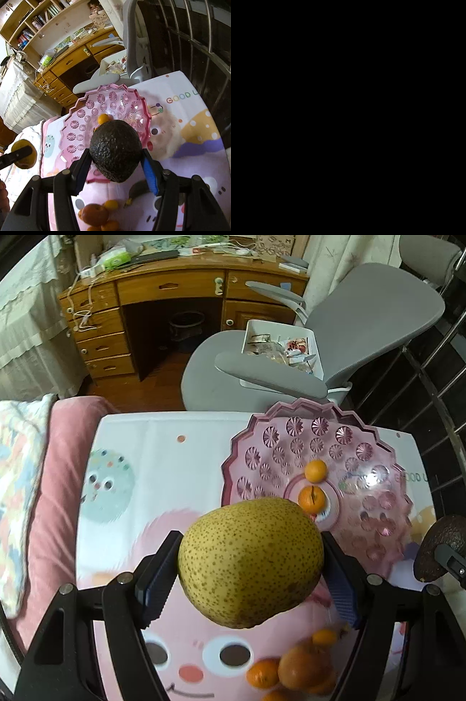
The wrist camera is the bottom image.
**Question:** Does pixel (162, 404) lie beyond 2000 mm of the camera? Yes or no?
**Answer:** No.

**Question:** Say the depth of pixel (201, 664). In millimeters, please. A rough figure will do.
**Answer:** 200 mm.

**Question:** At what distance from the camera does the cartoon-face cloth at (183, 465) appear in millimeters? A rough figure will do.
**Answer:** Roughly 314 mm from the viewpoint.

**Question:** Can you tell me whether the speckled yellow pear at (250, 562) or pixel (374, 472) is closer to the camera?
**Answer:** The speckled yellow pear at (250, 562) is nearer the lens.

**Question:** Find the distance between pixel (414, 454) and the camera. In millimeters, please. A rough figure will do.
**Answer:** Maybe 364 mm.

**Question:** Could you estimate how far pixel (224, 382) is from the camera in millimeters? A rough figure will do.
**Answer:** Somewhere near 640 mm.

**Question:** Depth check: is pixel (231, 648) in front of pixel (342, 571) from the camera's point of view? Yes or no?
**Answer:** No.

